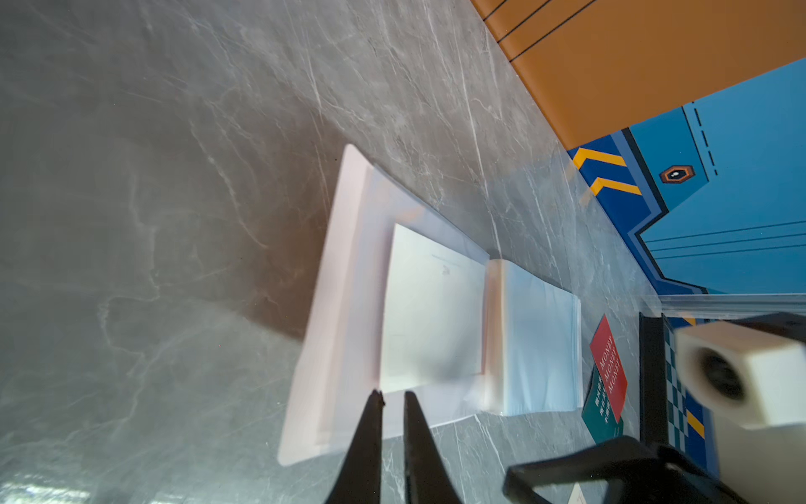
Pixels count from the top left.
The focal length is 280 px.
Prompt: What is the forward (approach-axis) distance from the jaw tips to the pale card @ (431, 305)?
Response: I'd say 5.6 inches.

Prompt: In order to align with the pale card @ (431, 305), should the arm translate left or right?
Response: Right, I think.

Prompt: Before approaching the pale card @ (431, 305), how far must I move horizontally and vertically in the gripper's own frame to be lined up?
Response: You'd move 1.3 inches to the right and 2.8 inches down.

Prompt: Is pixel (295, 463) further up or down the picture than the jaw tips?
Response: Pixel (295, 463) is further down in the picture.

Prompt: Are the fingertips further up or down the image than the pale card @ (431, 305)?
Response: In the image, the fingertips appear further down.

